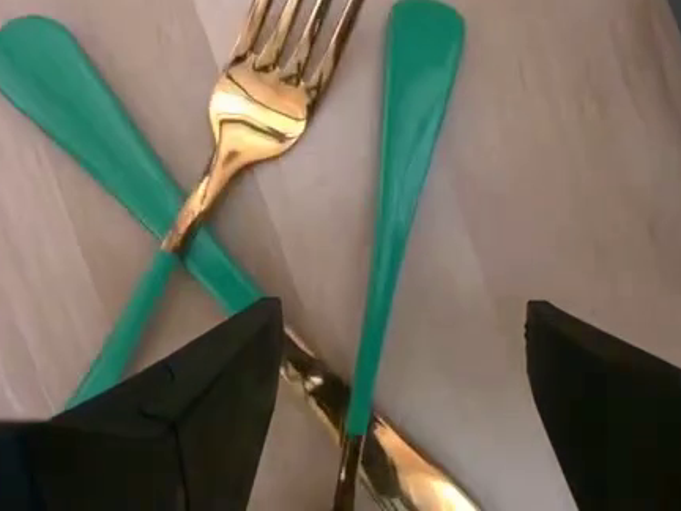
Reading the scene right to left like a line of text, which comes first, the teal handle at 104,150 or the fork at 253,93?
A. the fork
B. the teal handle
A. the fork
If the arm must stay on the far side of the fork at 253,93 from the teal handle at 104,150, which side of the fork at 253,93 should it be on, right or left?
A. left
B. right
B. right
